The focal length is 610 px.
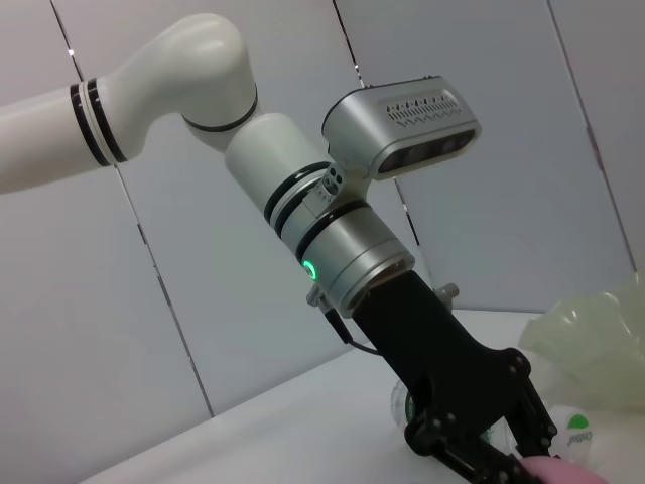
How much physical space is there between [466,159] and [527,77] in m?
0.165

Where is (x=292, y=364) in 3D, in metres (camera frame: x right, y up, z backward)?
(-0.056, -0.184, -0.925)

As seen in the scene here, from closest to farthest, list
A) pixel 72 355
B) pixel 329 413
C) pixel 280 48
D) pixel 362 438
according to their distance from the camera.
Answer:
1. pixel 362 438
2. pixel 329 413
3. pixel 72 355
4. pixel 280 48

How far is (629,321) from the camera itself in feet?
1.889

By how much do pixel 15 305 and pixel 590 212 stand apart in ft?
2.318

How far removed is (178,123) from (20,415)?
0.440m

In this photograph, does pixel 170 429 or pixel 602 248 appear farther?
pixel 170 429

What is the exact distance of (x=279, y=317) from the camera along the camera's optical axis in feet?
3.026

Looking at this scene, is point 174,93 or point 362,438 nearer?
point 174,93

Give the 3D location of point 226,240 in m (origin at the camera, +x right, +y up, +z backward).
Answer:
(-0.152, 0.004, -0.898)

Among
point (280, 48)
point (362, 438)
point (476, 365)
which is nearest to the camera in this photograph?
point (476, 365)

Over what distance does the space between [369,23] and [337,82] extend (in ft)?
0.342

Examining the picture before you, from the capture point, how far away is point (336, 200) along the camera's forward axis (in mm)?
404

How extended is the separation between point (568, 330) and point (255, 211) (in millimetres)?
496

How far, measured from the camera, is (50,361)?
80.7 centimetres

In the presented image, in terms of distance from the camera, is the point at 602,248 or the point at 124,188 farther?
the point at 124,188

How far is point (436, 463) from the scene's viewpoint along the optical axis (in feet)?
1.651

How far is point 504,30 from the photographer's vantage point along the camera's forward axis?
2.233 feet

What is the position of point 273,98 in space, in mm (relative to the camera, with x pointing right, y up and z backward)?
(-85, 220, -930)

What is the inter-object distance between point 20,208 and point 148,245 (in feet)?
0.544

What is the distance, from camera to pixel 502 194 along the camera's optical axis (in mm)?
783

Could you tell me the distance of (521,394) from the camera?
1.205 ft

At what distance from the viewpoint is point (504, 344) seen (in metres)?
0.732
